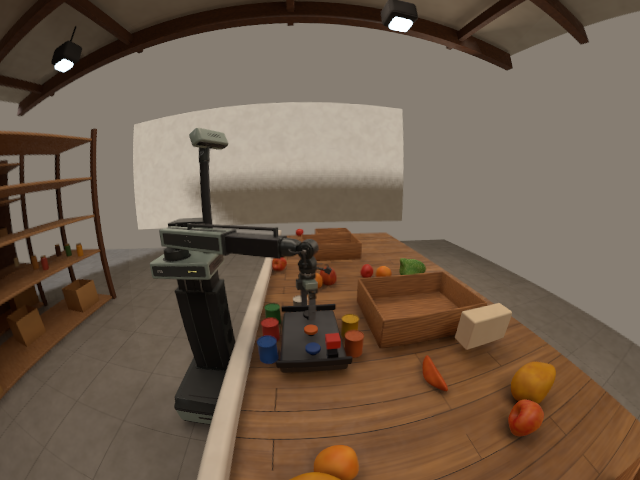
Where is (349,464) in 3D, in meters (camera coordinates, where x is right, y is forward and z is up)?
(0.067, 0.386, -0.512)

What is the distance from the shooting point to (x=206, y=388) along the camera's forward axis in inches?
51.18

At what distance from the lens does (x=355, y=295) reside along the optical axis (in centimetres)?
146.0

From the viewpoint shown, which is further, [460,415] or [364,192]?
[364,192]

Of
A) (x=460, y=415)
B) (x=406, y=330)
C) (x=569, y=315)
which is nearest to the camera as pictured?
(x=460, y=415)

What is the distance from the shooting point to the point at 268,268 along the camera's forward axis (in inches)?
68.25

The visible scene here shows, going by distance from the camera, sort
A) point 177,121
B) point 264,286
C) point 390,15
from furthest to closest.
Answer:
point 177,121, point 390,15, point 264,286

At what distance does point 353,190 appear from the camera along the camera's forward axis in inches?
347.64

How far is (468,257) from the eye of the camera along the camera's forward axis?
4.720 meters

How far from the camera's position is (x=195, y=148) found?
786.5 centimetres

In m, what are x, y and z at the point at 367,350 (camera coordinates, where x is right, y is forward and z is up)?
(0.202, 0.948, -0.469)

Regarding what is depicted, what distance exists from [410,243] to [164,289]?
217.83 inches

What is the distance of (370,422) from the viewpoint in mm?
589

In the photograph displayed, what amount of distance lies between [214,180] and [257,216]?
213.8cm

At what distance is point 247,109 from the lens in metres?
7.730

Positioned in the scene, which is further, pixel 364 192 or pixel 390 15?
pixel 364 192

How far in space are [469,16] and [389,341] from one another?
14.470 feet

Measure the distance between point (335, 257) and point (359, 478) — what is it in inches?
69.50

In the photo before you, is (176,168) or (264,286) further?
(176,168)

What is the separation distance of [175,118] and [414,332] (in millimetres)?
10216

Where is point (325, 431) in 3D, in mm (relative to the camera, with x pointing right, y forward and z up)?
(16, 565, -566)

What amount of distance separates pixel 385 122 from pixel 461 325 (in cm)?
907.0

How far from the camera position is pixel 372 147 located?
27.876 ft
